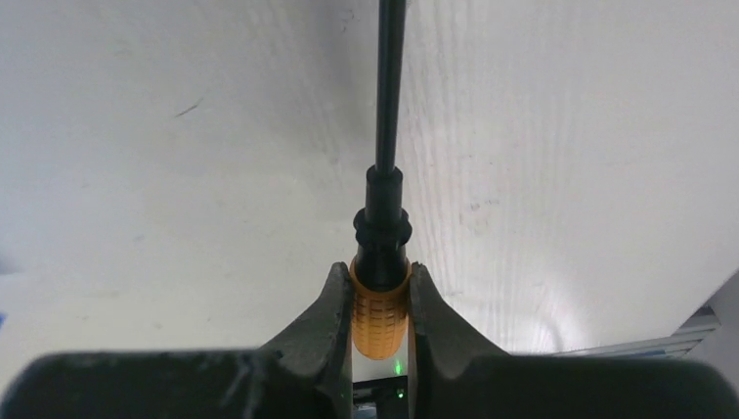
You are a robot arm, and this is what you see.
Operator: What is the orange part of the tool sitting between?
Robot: The two dark gripper fingers
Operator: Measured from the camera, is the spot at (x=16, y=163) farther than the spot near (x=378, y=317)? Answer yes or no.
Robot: yes
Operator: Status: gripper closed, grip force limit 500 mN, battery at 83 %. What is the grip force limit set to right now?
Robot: The grip force limit is set to 500 mN.
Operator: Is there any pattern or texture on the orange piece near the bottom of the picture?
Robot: Rows of small raised bumps or ridges
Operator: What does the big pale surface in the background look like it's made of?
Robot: It looks like wood that is painted or finished white.
